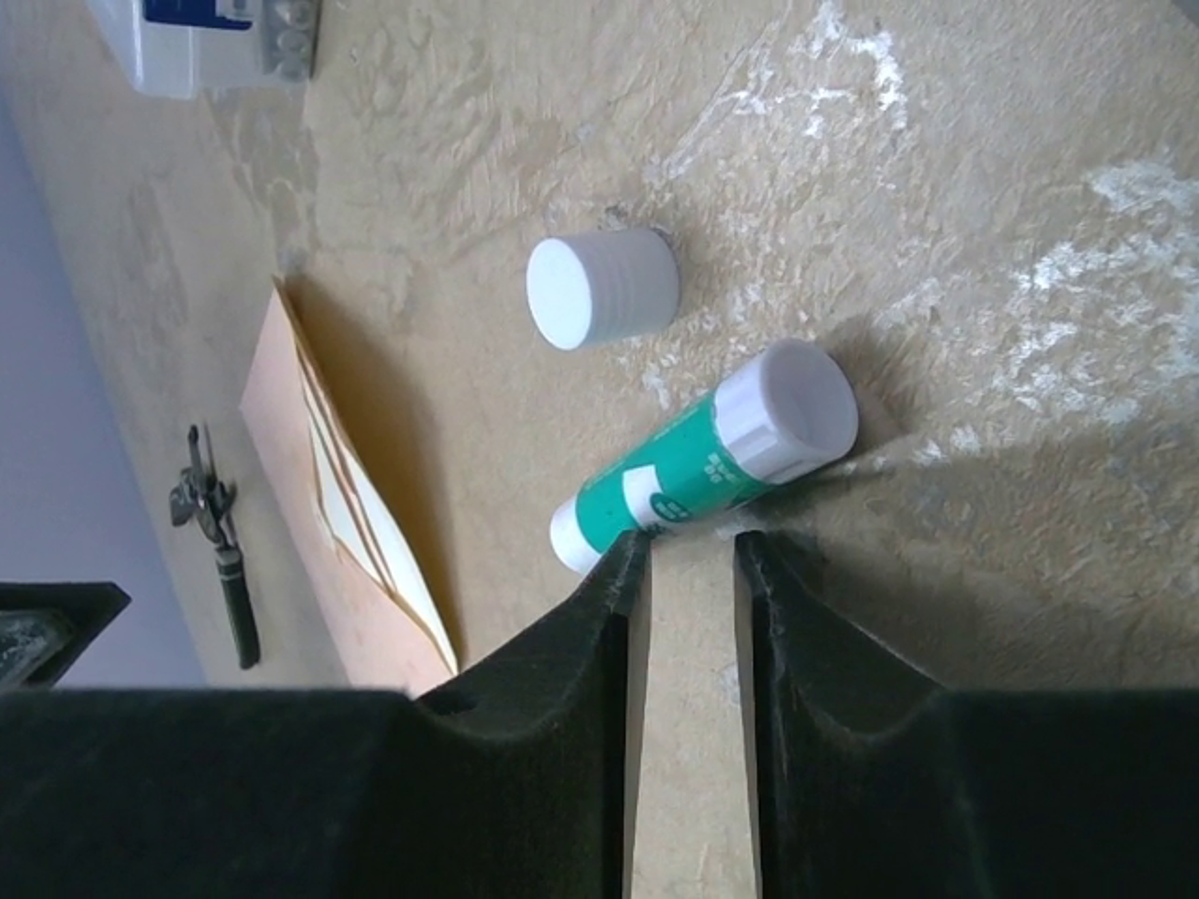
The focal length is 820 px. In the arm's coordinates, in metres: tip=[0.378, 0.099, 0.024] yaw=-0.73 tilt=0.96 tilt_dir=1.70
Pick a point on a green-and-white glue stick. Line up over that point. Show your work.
Green-and-white glue stick: pixel (770, 426)
Where the gripper would land: (745, 582)
Gap right in the picture ≈ 0.025 m
Gap up in the picture ≈ 0.038 m
Picture right, in the arm's axes = (cos(yaw), sin(yaw)) = (cos(-0.73), sin(-0.73)) = (0.745, -0.667)
Picture up, in the arm's axes = (-sin(yaw), cos(yaw)) = (0.667, 0.745)
Move = gap right × picture right + gap up × picture up = 0.025 × (0.745, -0.667) + 0.038 × (0.667, 0.745) = (0.044, 0.012) m
Target = tip + move = (0.378, 0.099) + (0.044, 0.012) = (0.422, 0.111) m
Distance to move = √(0.044² + 0.012²) = 0.046 m
Lined up before moving (within 0.02 m)? 0.046 ≥ 0.02, so no
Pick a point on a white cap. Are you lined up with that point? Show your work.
White cap: pixel (600, 276)
Where the gripper would land: (745, 582)
Gap right in the picture ≈ -0.013 m
Gap up in the picture ≈ 0.058 m
Picture right, in the arm's axes = (cos(yaw), sin(yaw)) = (cos(-0.73), sin(-0.73)) = (0.745, -0.667)
Picture up, in the arm's axes = (-sin(yaw), cos(yaw)) = (0.667, 0.745)
Move = gap right × picture right + gap up × picture up = -0.013 × (0.745, -0.667) + 0.058 × (0.667, 0.745) = (0.029, 0.052) m
Target = tip + move = (0.378, 0.099) + (0.029, 0.052) = (0.407, 0.151) m
Distance to move = √(0.029² + 0.052²) = 0.060 m
Lined up (within 0.02 m)? 0.060 ≥ 0.02, so no
